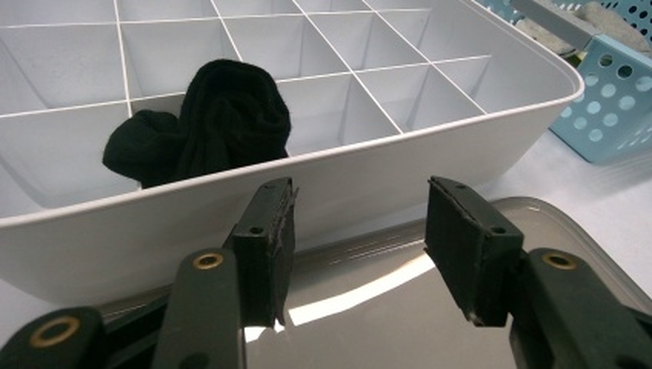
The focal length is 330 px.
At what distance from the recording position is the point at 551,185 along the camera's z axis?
0.25 m

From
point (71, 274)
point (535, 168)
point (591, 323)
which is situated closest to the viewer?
point (591, 323)

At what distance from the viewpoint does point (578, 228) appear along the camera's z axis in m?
0.21

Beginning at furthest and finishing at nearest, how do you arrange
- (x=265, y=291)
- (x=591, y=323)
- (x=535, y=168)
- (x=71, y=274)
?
(x=535, y=168) → (x=71, y=274) → (x=265, y=291) → (x=591, y=323)

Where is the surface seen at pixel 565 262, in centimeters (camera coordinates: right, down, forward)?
(4.6, 1.5, 6.4)

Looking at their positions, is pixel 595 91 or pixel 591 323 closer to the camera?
pixel 591 323

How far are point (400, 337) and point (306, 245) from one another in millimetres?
65

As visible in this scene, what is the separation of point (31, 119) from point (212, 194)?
0.10 meters

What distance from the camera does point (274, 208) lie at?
8.2 centimetres

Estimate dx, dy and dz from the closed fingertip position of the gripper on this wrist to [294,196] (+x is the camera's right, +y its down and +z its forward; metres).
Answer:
(-0.022, 0.002, 0.018)

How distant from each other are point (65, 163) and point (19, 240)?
0.283 feet

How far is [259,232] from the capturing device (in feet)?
0.24

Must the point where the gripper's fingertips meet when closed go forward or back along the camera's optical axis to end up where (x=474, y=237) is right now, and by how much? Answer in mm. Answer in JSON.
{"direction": "back", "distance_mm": 42}

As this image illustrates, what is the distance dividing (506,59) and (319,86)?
0.469 ft

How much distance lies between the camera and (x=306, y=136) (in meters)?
0.23

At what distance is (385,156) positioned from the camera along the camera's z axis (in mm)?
141

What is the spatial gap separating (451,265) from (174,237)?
9.9cm

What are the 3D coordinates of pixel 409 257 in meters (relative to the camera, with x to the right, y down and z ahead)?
(0.047, 0.041, 0.189)

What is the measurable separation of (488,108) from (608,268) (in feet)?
0.43

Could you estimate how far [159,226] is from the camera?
0.12 meters

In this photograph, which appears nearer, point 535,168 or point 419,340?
point 419,340

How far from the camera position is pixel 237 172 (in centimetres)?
11.1

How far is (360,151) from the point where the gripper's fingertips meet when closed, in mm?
24

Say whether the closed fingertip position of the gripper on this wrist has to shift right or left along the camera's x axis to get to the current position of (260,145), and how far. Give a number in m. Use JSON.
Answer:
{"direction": "left", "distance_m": 0.037}

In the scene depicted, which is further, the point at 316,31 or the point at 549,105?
the point at 316,31

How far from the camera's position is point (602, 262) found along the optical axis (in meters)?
0.20

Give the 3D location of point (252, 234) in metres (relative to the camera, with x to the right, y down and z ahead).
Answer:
(-0.016, 0.011, 0.072)
